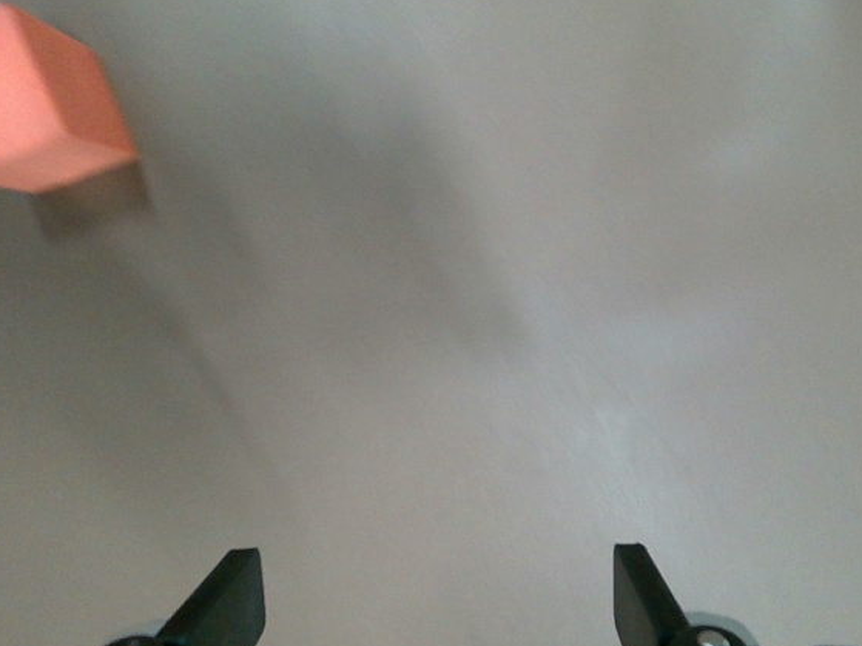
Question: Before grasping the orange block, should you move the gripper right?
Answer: Nope

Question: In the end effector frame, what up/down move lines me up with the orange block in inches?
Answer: Roughly 5.4 in up.

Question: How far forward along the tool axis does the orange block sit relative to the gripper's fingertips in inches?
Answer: It's 4.2 in.

